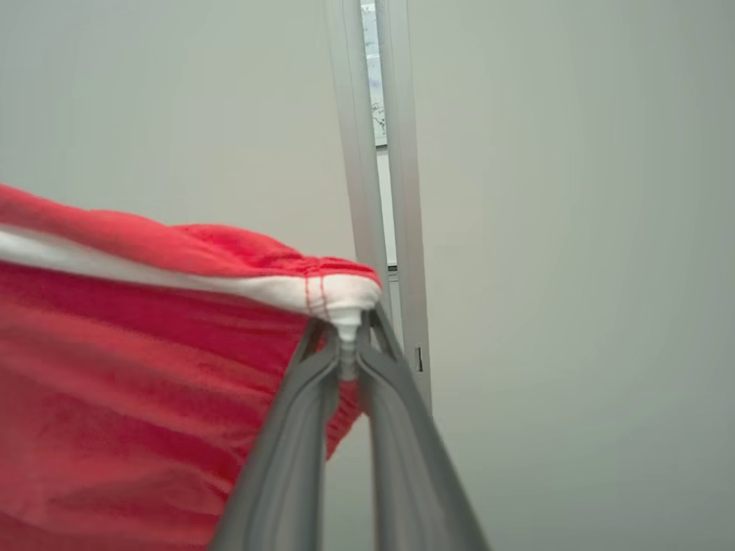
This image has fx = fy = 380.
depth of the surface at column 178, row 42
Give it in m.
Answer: 0.42 m
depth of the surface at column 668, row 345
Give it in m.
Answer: 0.46 m
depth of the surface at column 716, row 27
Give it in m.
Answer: 0.37 m
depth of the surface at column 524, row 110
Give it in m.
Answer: 0.41 m
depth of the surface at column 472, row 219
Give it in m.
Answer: 0.45 m
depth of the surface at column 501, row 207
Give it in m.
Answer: 0.44 m
